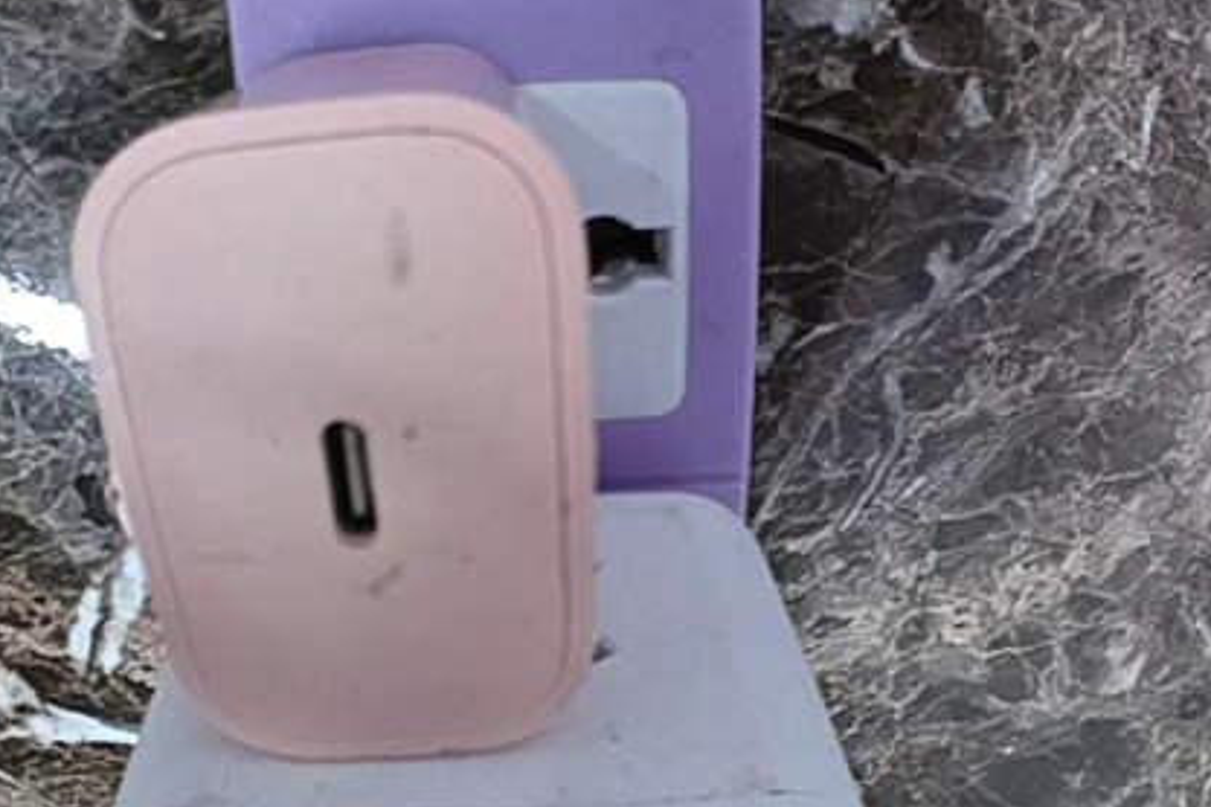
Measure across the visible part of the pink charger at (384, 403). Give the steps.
True size: about 2.8 cm
Edges: (108, 429), (591, 385)
Size in the image = sqrt((591 - 108)^2 + (429 - 385)^2) = 485 px
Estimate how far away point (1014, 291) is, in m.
0.128
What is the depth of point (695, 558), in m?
0.090
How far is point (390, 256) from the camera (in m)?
0.051
